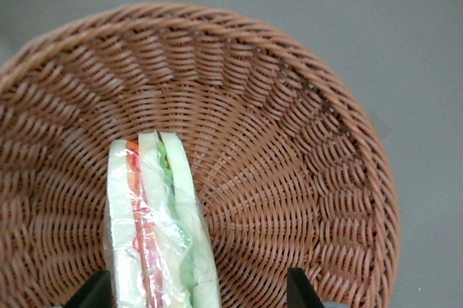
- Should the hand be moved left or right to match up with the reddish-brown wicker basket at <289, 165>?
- Should be right.
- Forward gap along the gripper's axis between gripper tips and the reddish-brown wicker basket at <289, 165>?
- 7.7 centimeters more.
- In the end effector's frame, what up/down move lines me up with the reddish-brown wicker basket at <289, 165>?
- Move 3.9 centimeters up.
